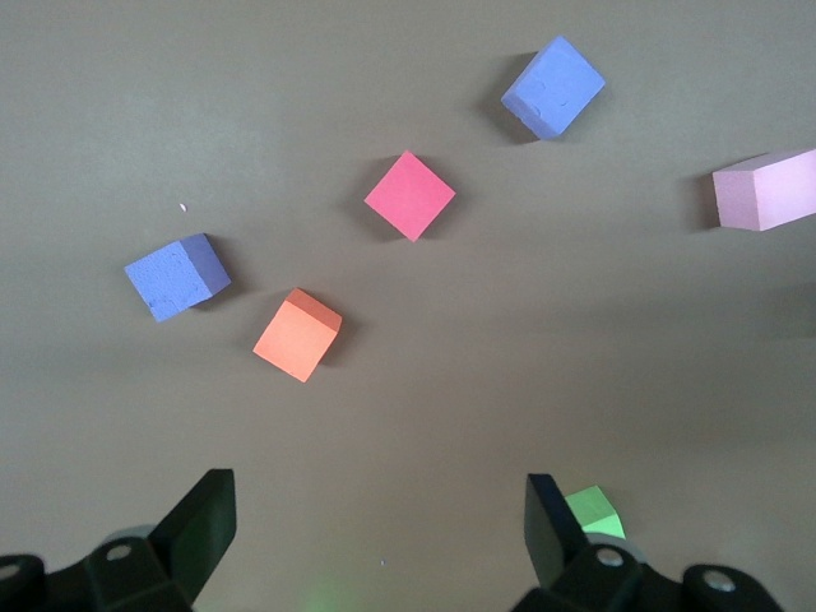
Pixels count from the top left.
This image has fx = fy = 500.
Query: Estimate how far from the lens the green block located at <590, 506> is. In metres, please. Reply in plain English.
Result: The green block located at <590, 506> lies at roughly 0.572 m from the camera.
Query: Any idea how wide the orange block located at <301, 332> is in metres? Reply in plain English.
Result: The span of the orange block located at <301, 332> from edge to edge is 0.059 m.
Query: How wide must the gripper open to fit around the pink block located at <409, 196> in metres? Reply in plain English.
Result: A grasp on the pink block located at <409, 196> requires a jaw opening of about 0.060 m.
